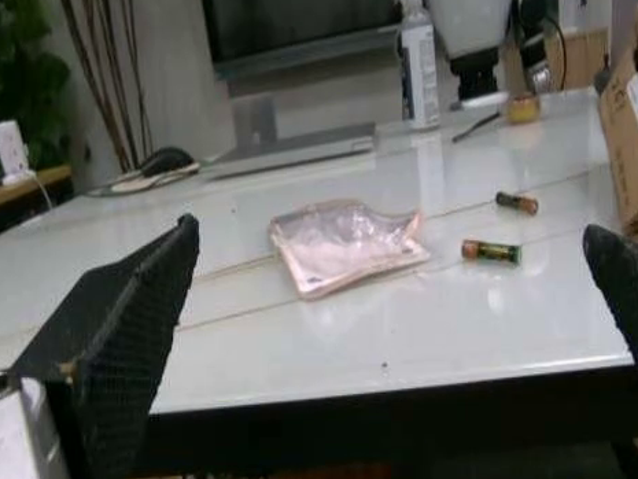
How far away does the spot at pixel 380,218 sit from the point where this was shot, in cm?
~40.7 centimeters
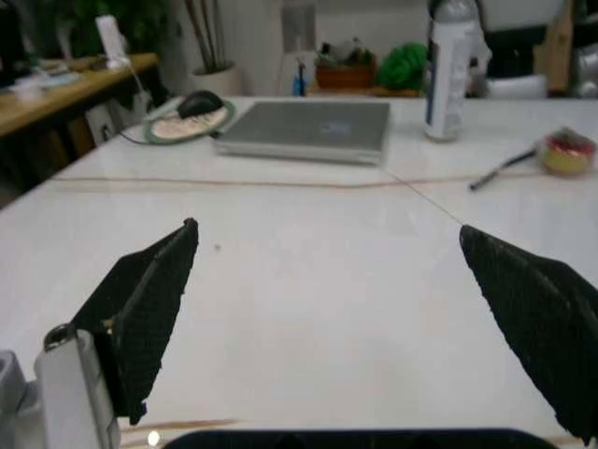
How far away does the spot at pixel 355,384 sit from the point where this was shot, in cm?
~25.0 centimeters
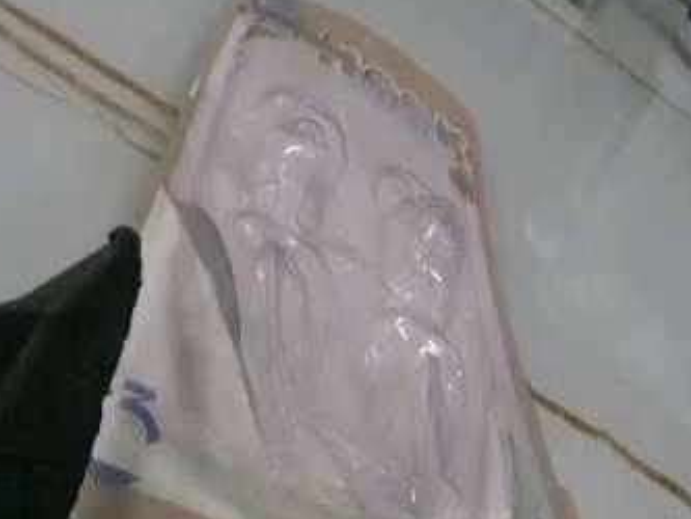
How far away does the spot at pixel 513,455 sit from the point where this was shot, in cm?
~17.8 centimeters
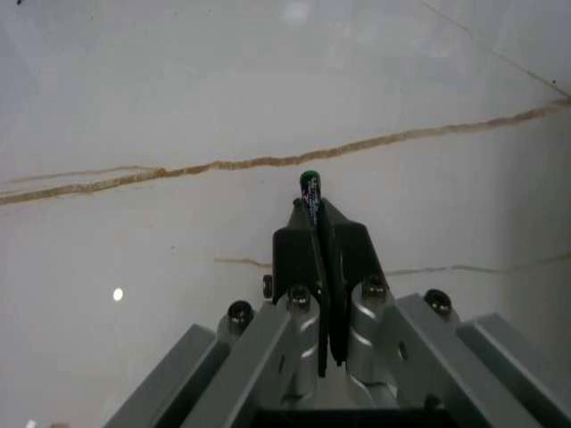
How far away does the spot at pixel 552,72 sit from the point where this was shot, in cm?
~15.7 centimeters
